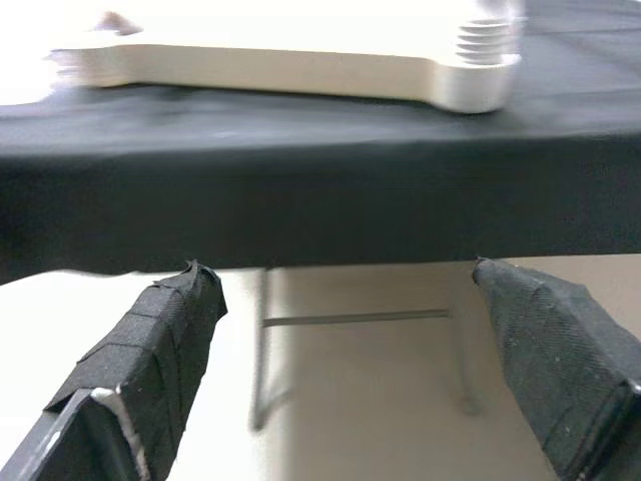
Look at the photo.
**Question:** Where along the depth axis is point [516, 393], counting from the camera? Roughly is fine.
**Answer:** Roughly 84 mm from the viewpoint.

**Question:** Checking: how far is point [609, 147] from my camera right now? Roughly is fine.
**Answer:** Close to 257 mm.

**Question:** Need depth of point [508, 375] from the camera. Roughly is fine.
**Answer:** About 87 mm from the camera.

